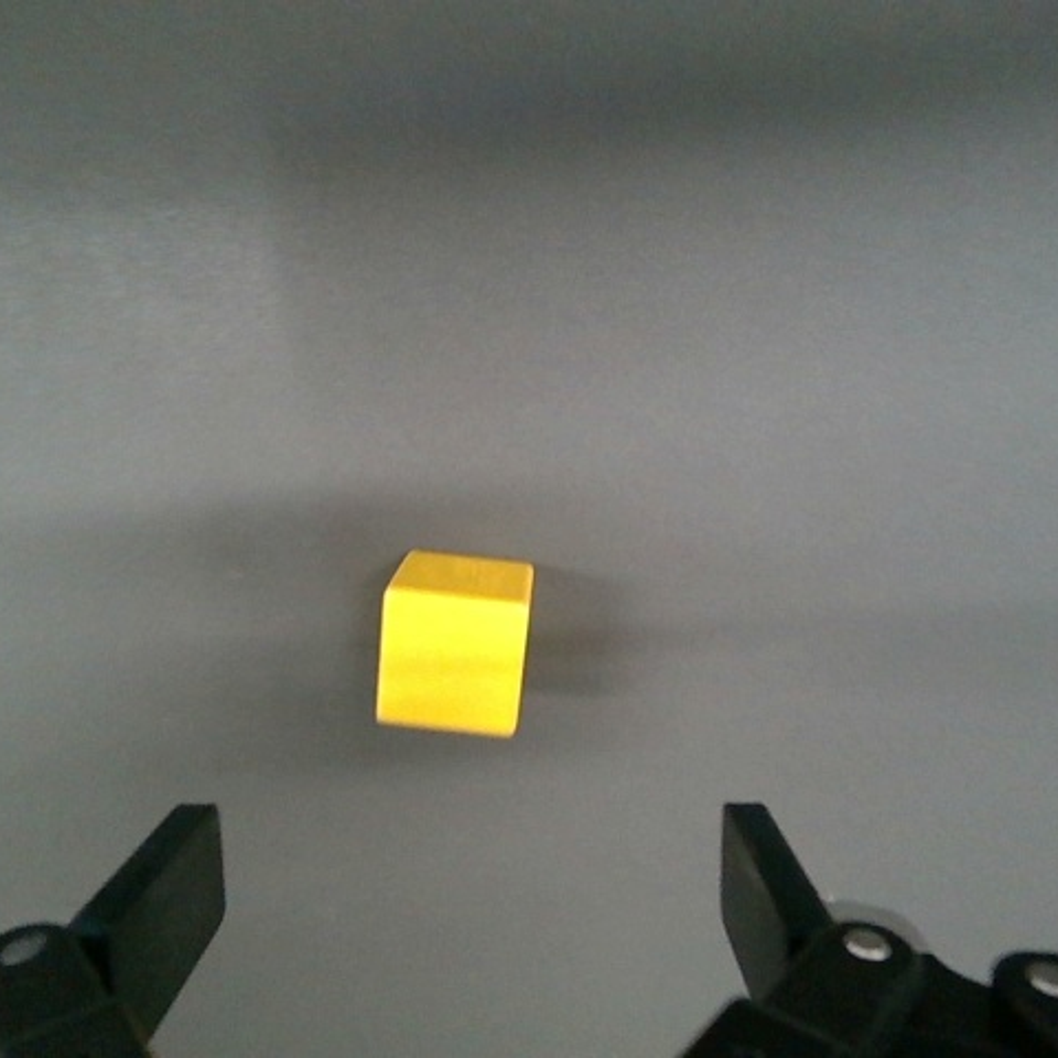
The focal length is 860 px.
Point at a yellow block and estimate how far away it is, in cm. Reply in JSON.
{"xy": [452, 607], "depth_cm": 27.9}
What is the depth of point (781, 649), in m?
0.336
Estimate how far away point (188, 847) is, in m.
0.136
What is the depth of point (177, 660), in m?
0.345
